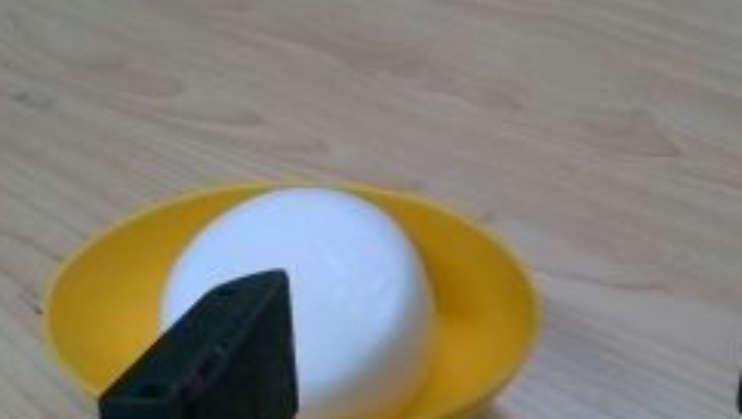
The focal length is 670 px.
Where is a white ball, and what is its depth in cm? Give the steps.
Pixel: (309, 232)
Endpoints: (215, 222), (416, 385)
Span in pixels = √((416 − 215)² + (385 − 222)²) = 259 px
True span ≈ 6.5 cm
Depth = focal length × true span / span in pixels = 670 × 6.5 / 259 = 16.8 cm
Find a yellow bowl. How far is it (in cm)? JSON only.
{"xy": [109, 281], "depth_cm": 18.2}
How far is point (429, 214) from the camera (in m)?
0.181
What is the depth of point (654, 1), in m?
0.315
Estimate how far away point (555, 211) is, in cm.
24.7
